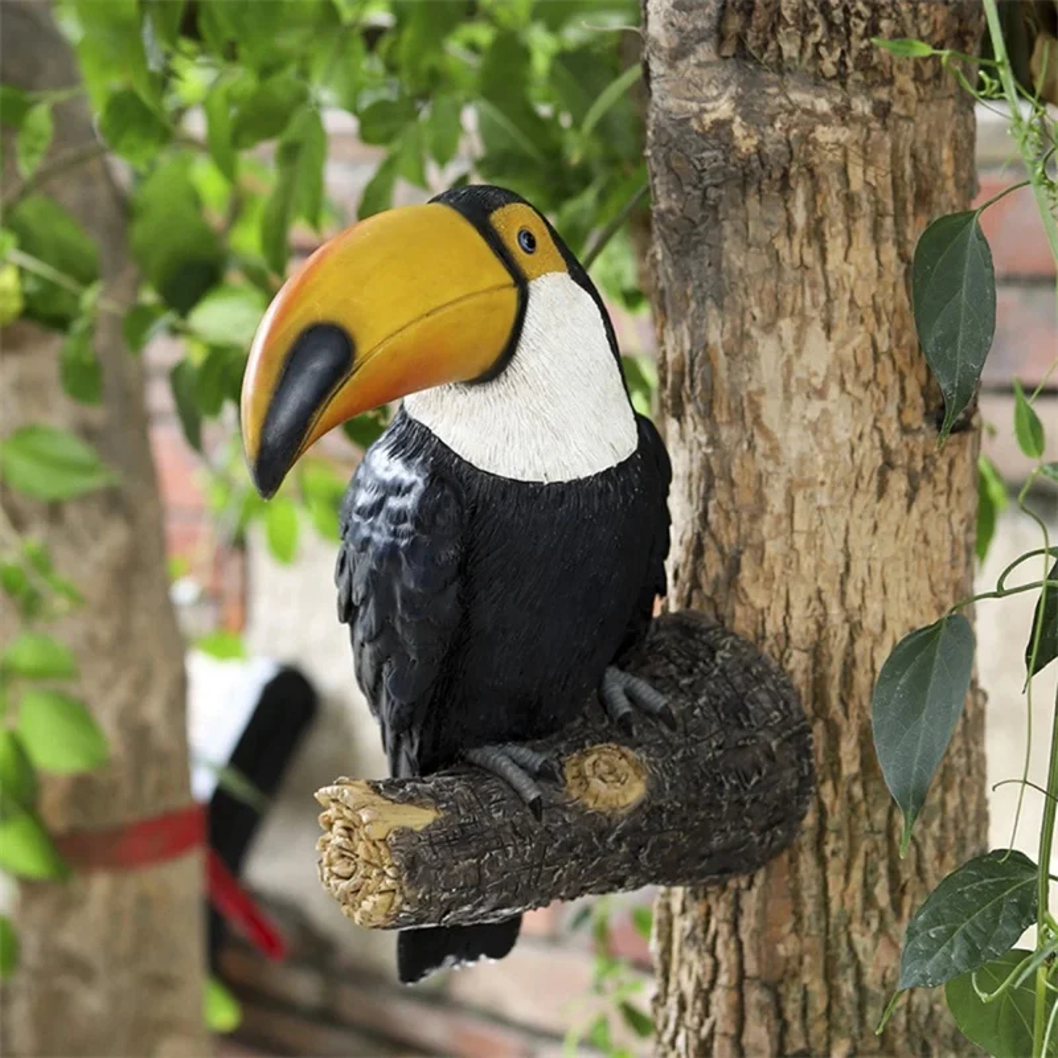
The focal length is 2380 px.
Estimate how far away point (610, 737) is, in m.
1.086
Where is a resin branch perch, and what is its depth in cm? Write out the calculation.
Pixel: (594, 803)
Edges: (328, 886), (804, 728)
Size in pixels = sqrt((804 - 328)^2 + (886 - 728)^2) = 502 px
Real size ≈ 22.3 cm
Depth = focal length * real size / size in pixels = 2380 * 22.3 / 502 = 105.7 cm
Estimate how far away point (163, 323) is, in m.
1.322
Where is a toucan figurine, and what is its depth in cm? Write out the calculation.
Pixel: (474, 489)
Edges: (427, 205), (507, 952)
Size in pixels = sqrt((507 - 427)^2 + (952 - 205)^2) = 751 px
Real size ≈ 32.8 cm
Depth = focal length * real size / size in pixels = 2380 * 32.8 / 751 = 103.9 cm
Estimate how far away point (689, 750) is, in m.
1.083
